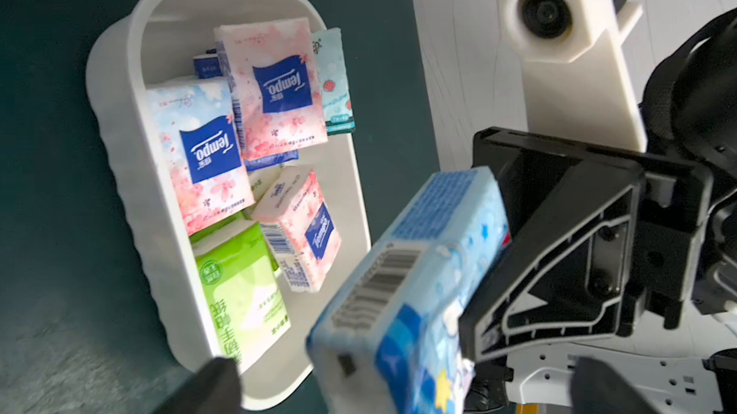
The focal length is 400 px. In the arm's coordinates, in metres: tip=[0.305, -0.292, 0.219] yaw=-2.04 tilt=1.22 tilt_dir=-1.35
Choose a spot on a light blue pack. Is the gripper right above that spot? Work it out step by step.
Light blue pack: at (383, 350)
Spot straight below the gripper: (409, 384)
Gap right in the image: about -0.012 m
Gap up in the image: about 0.011 m
Image right, in the arm's axes = (cos(yaw), sin(yaw)) = (cos(-2.04), sin(-2.04)) = (-0.452, -0.892)
Image up, in the arm's axes = (-sin(yaw), cos(yaw)) = (0.892, -0.452)
Move = gap right * image right + gap up * image up = -0.012 * (-0.452, -0.892) + 0.011 * (0.892, -0.452) = (0.015, 0.006) m
New position = tip + move = (0.305, -0.292) + (0.015, 0.006) = (0.320, -0.286) m
Length of the move = sqrt(0.015^2 + 0.006^2) = 0.016 m
Lined up (within 0.02 m)? 0.016 < 0.02, so yes
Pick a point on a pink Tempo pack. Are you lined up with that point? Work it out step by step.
Pink Tempo pack: at (292, 214)
Spot straight below the gripper: (409, 384)
Gap right in the image: about 0.113 m (as if seen from straight overhead; perspective puts the point's pixel left of the landing spot)
Gap up in the image: about 0.045 m
Image right, in the arm's axes = (cos(yaw), sin(yaw)) = (cos(-2.04), sin(-2.04)) = (-0.452, -0.892)
Image up, in the arm's axes = (-sin(yaw), cos(yaw)) = (0.892, -0.452)
Move = gap right * image right + gap up * image up = 0.113 * (-0.452, -0.892) + 0.045 * (0.892, -0.452) = (-0.011, -0.121) m
New position = tip + move = (0.305, -0.292) + (-0.011, -0.121) = (0.294, -0.413) m
Length of the move = sqrt((-0.011)^2 + (-0.121)^2) = 0.121 m
Lined up (within 0.02 m)? 0.121 >= 0.02, so no
